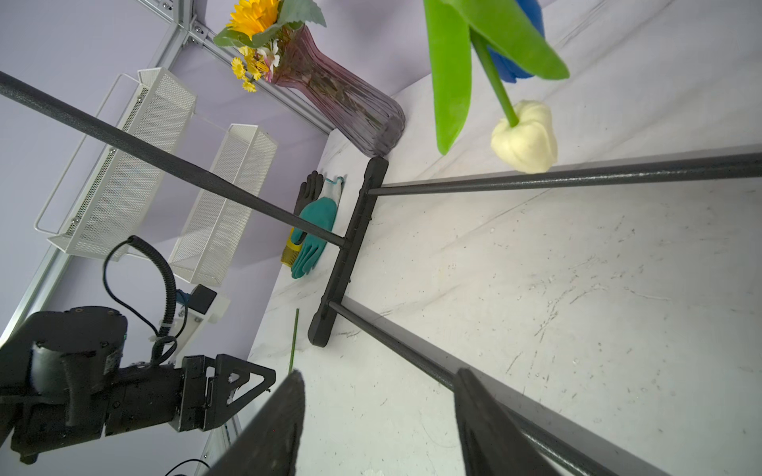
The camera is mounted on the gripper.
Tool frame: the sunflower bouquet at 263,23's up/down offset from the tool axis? 15.2 centimetres up
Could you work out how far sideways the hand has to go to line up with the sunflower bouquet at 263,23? 13.5 centimetres to the left
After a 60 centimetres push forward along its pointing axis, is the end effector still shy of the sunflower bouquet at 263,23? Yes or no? no
